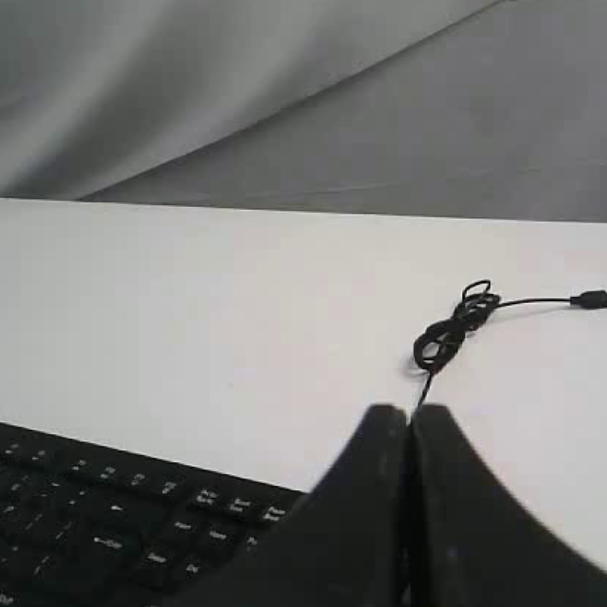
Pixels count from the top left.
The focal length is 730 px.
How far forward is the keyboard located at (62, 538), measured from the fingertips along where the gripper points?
In the gripper's forward direction, the gap from the tips to the keyboard located at (62, 538) measures 18 cm.
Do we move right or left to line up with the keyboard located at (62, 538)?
To grasp the keyboard located at (62, 538), the jaws have to slide left.
